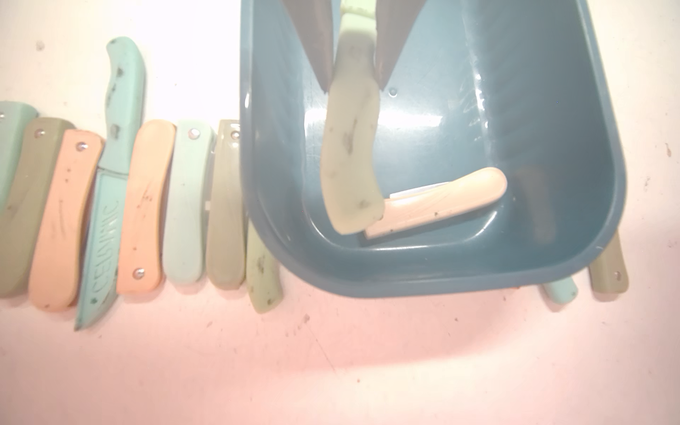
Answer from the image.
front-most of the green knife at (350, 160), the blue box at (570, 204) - The green knife
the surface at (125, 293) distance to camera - 5.6 inches
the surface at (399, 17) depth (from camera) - 2.4 inches
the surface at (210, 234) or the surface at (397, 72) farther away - The surface at (397, 72)
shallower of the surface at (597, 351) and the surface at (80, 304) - The surface at (80, 304)
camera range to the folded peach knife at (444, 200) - 6.0 inches
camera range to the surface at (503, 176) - 6.2 inches
